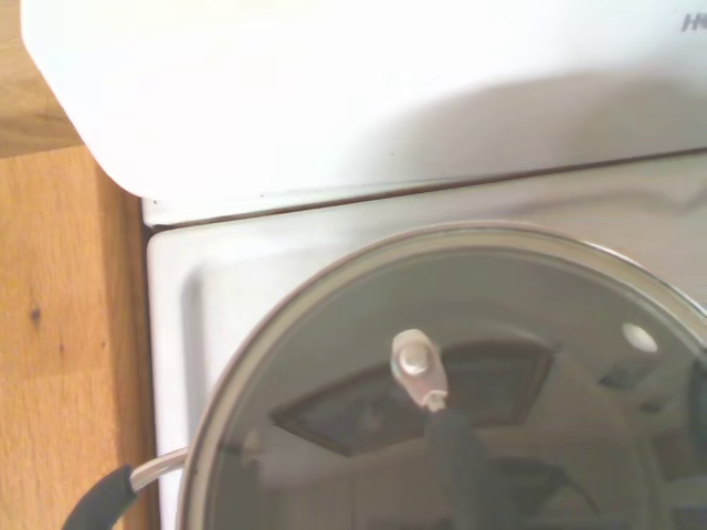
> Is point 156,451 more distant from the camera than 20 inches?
No
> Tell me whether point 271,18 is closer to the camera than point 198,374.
Yes
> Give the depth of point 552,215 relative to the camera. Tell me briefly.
Looks like 11.4 inches.
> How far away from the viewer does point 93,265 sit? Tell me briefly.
About 11.4 inches.
